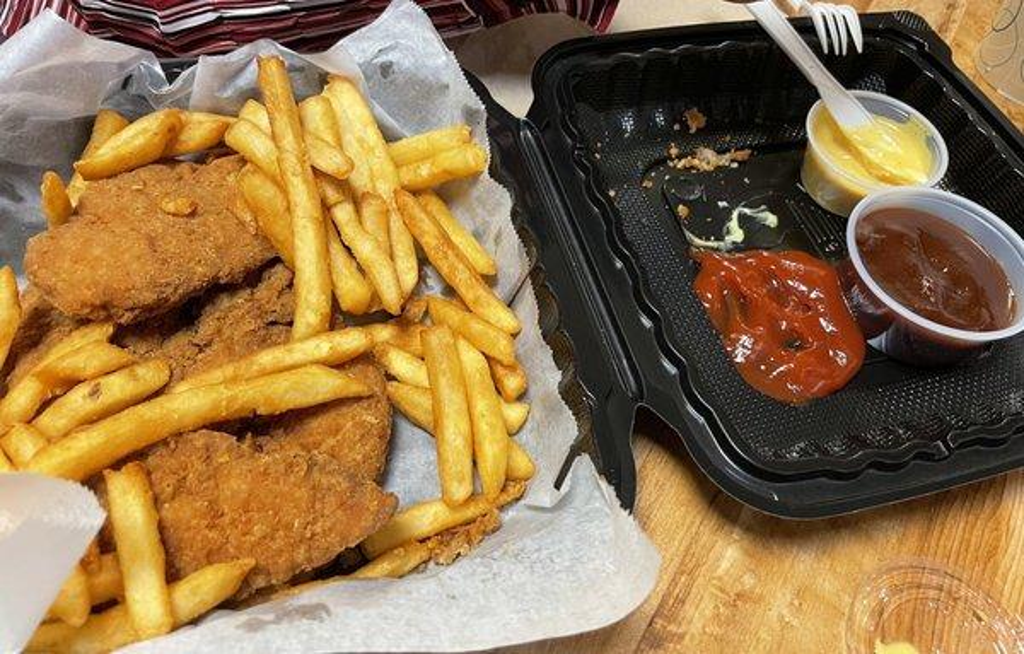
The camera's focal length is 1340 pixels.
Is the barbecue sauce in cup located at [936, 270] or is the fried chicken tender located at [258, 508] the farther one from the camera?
I think the barbecue sauce in cup.
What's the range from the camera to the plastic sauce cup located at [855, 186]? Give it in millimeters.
That's 577 mm.
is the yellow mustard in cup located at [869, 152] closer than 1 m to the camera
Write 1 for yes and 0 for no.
1
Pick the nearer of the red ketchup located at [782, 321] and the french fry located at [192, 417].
The nearer one is the french fry.
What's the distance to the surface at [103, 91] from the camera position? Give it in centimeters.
Around 51.8 cm.
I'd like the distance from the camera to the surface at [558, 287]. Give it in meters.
Depth: 0.503 m.
